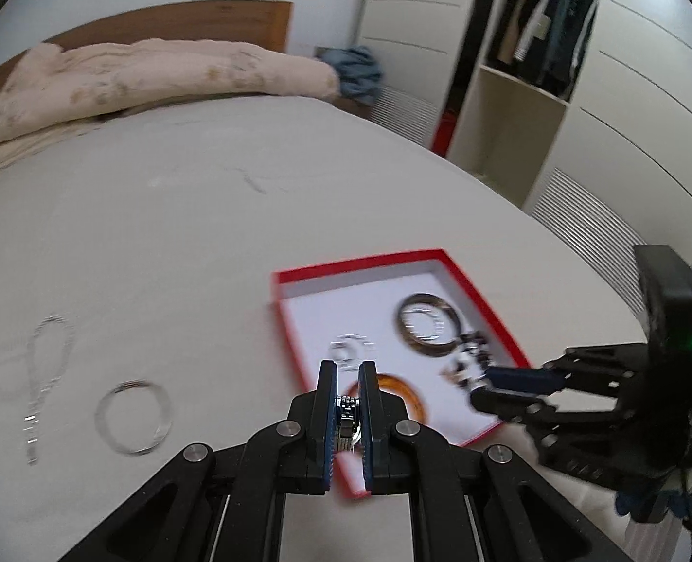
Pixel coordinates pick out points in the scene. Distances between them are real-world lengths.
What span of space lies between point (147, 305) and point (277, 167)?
0.365 meters

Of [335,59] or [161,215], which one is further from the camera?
[335,59]

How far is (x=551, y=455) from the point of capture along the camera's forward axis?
0.104m

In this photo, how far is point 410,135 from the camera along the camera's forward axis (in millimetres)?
1459

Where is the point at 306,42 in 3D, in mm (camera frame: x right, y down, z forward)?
(-234, -1432, 1354)

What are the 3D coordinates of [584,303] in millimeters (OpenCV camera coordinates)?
(430, 35, 412)

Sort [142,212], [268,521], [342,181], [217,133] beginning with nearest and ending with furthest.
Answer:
[268,521], [142,212], [342,181], [217,133]

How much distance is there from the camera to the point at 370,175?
0.571 meters

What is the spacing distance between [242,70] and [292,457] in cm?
127.2

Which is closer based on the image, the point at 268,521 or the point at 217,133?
the point at 268,521

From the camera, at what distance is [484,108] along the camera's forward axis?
4.120 feet

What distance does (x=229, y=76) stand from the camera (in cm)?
89.0

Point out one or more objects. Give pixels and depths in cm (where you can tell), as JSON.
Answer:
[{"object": "silver link watch", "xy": [346, 418], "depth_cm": 10.4}, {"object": "folded quilt", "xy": [146, 78], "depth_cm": 71.2}, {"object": "silver bangle", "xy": [134, 421]}, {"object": "silver necklace", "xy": [46, 365]}, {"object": "open wardrobe", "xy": [535, 49]}]

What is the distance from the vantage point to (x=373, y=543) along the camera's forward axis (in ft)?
0.497

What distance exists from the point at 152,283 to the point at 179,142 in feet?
1.627

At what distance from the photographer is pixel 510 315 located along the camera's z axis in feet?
1.142

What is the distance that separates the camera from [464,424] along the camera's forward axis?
0.231m

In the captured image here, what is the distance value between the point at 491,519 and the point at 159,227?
444 millimetres
